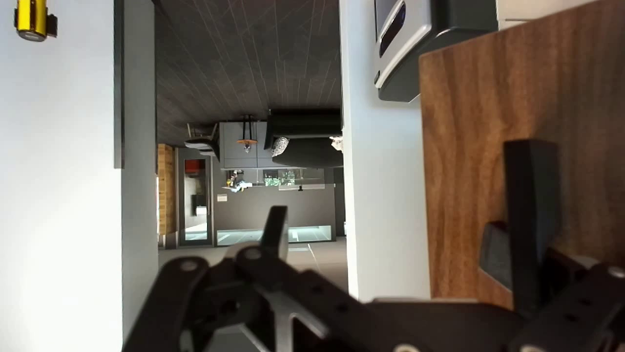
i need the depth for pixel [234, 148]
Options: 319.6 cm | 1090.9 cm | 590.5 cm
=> 590.5 cm
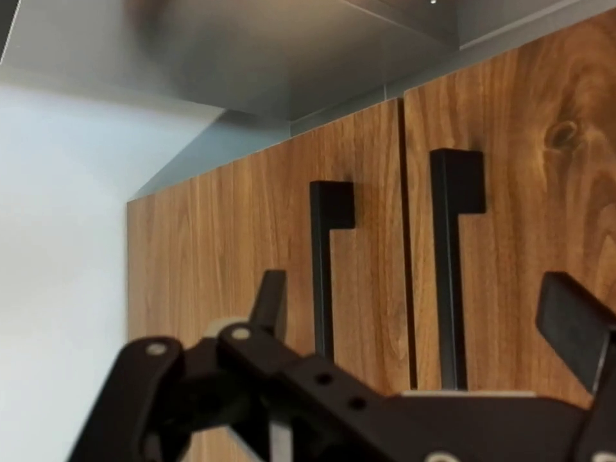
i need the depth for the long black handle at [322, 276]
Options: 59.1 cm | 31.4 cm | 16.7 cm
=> 31.4 cm
